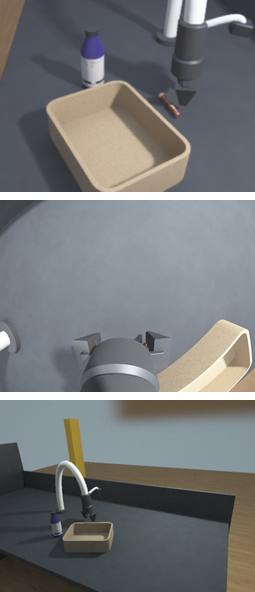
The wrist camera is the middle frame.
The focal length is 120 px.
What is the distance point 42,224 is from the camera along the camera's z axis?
0.564 ft

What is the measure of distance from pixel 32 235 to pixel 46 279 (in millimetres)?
112

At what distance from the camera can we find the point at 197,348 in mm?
192

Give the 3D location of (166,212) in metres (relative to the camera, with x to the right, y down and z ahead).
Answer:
(0.072, -0.156, 0.177)

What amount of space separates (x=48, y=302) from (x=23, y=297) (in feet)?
0.251

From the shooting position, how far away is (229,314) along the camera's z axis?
0.666ft

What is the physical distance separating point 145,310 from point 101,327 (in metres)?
0.080

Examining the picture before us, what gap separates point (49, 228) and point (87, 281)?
0.469ft

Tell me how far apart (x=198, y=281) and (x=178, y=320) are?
0.270 feet

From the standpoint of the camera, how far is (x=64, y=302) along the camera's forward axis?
0.191 meters

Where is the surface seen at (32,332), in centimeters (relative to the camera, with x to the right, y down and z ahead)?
(-21.0, 8.0, 19.6)

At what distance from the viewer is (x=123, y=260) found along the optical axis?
18.6cm

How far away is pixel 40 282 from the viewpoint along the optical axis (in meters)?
0.186

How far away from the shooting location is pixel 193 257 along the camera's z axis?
18.8 cm

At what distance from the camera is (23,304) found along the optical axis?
0.189 metres

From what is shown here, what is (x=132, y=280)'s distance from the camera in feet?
0.623

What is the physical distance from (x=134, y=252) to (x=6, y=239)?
13.23 inches

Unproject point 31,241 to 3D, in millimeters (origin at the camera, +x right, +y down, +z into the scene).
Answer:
(-201, -114, 175)
